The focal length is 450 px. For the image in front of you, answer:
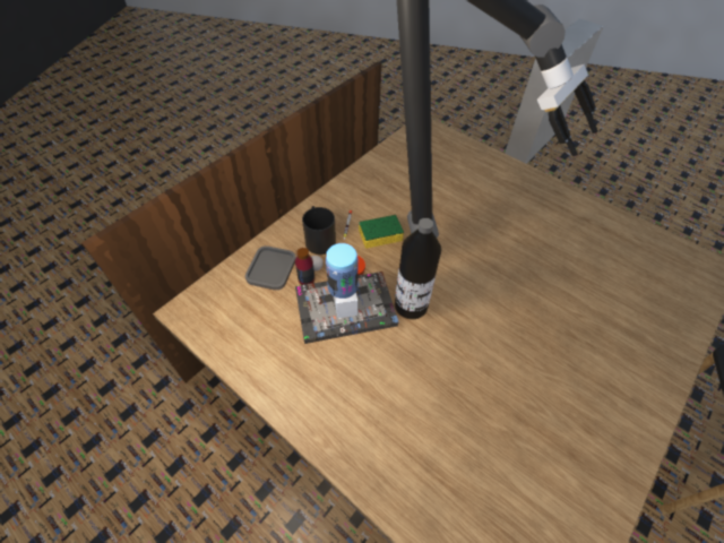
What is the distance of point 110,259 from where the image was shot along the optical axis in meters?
1.21

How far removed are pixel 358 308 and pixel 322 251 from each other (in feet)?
0.73

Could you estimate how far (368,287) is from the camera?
1.17m

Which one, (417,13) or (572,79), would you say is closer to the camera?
(417,13)

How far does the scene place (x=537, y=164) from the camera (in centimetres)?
265.0

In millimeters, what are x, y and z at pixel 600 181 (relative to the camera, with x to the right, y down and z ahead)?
(1359, -513, 2567)

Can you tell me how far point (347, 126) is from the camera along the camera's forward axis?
1.73m

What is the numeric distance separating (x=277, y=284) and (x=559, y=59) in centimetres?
83.2

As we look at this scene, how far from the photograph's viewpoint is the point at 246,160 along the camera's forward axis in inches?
55.34

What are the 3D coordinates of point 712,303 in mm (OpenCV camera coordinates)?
(929, 86, 1194)

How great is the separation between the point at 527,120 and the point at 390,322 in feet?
5.97

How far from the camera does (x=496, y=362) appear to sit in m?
1.08

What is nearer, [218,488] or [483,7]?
[483,7]

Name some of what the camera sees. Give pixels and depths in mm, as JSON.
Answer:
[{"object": "book", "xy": [327, 308], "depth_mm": 1133}, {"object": "mug", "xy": [319, 238], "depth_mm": 1221}, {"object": "bottle", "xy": [304, 267], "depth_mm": 1146}]

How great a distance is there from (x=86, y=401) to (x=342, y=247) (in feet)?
4.58

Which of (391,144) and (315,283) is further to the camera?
(391,144)

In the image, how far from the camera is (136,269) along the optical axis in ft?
4.25

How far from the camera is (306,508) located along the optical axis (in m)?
1.54
